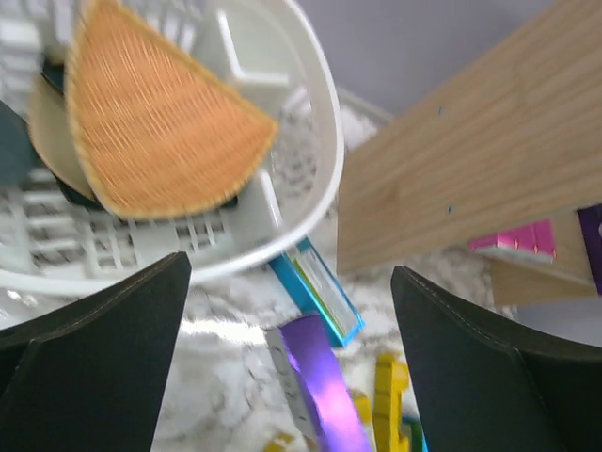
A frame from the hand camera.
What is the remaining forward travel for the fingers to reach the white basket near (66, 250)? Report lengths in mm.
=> around 147 mm
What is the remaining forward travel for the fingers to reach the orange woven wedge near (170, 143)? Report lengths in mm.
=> around 247 mm
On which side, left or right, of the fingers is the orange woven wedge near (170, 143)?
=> left
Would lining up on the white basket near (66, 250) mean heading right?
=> no
